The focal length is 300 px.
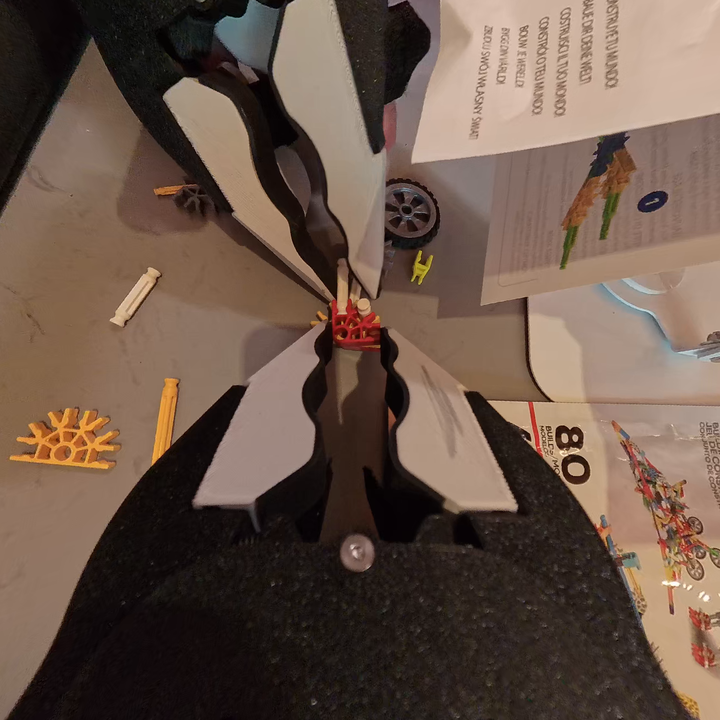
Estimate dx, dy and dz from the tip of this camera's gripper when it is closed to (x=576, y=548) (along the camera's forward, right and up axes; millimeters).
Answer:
(-96, 40, -50)

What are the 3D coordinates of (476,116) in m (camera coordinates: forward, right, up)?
(0.063, 0.024, 0.051)

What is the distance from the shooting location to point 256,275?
16.8cm

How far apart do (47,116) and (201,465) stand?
0.754 ft

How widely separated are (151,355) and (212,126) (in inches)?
4.11

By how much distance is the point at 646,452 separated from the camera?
0.18 m

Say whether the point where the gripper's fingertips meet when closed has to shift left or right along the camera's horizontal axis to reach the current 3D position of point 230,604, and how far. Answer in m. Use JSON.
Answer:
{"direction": "left", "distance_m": 0.020}

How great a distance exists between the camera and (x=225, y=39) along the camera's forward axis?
108 mm

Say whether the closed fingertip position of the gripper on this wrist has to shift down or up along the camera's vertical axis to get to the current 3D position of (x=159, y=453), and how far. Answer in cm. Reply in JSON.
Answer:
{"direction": "down", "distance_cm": 5.7}

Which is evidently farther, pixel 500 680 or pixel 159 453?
pixel 159 453

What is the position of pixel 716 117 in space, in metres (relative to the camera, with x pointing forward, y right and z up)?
(0.087, 0.103, 0.070)

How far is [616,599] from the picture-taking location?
5.0 centimetres

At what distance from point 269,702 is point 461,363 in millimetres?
162

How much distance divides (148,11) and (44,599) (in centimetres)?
21.3

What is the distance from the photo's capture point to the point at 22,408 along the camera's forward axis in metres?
0.14

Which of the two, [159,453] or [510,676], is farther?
[159,453]

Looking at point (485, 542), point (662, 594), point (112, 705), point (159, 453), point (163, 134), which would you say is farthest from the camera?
point (662, 594)

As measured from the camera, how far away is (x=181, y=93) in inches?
4.03

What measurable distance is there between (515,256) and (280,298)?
0.384 ft

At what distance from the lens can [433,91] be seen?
68mm

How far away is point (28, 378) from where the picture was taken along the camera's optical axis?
139 millimetres

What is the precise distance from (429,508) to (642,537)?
0.18 meters

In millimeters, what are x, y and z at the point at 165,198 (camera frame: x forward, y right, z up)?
(168, -109, 90)

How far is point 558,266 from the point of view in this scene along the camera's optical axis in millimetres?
112

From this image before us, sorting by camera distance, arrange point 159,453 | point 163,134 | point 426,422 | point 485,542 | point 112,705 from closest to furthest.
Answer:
point 112,705 → point 485,542 → point 426,422 → point 163,134 → point 159,453

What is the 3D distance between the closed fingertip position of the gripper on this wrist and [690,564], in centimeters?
22.2
